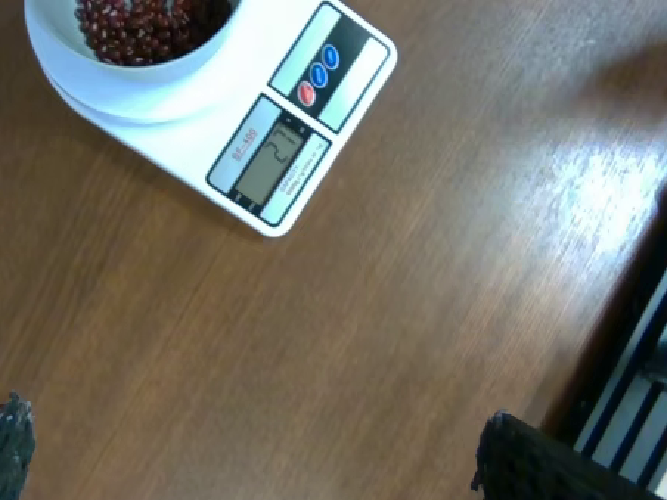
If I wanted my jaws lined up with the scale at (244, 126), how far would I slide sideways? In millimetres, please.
12 mm left.
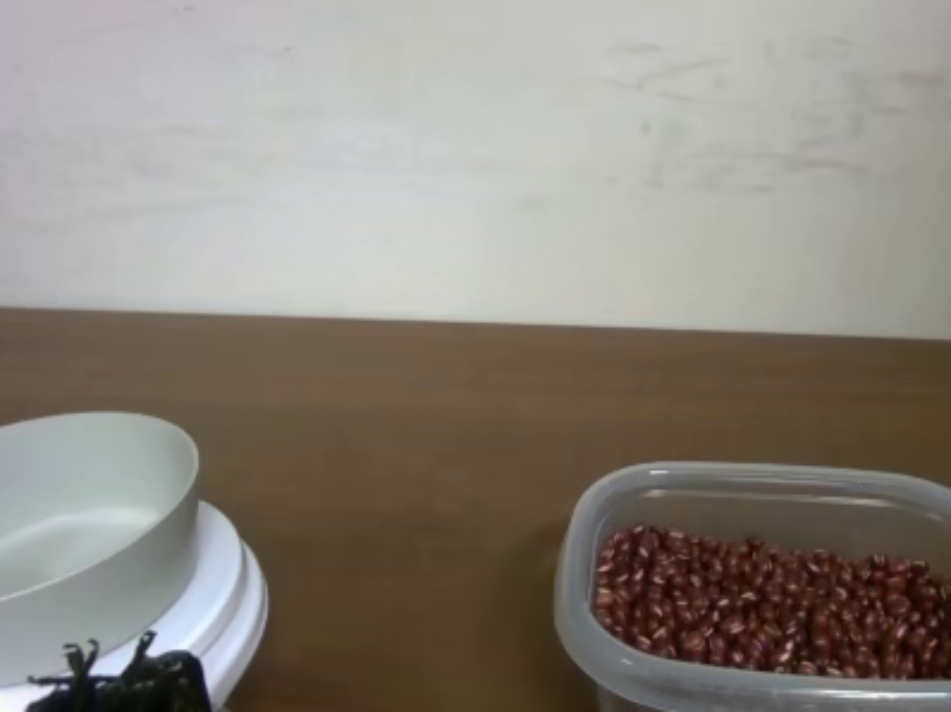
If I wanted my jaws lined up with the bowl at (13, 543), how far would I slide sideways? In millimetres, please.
240 mm left.
